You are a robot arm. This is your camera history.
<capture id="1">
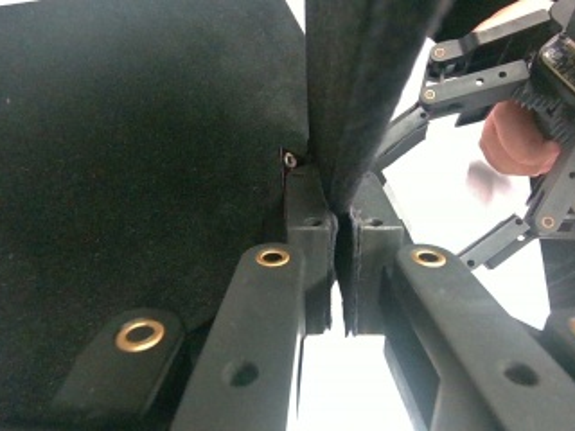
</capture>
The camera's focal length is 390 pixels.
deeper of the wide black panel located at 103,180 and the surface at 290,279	the wide black panel located at 103,180
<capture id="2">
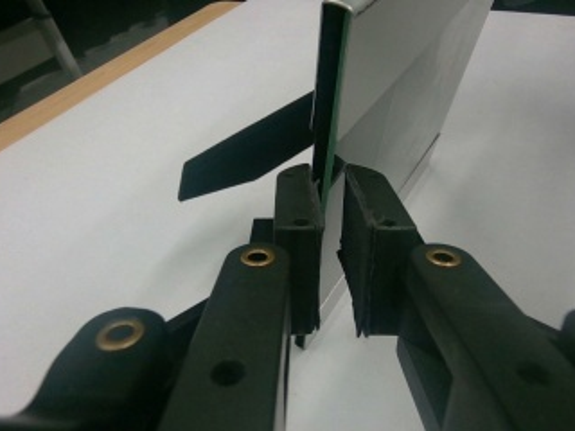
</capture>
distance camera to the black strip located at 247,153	19.8 cm
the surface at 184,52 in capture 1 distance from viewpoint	19.2 cm
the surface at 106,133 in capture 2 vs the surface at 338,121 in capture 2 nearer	the surface at 338,121 in capture 2
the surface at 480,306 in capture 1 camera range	6.1 cm
